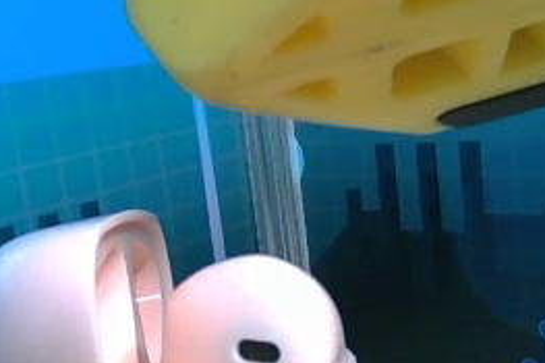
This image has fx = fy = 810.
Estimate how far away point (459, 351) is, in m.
0.776
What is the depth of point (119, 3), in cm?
69.7
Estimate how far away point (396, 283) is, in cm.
80.0
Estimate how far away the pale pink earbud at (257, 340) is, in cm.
6.9
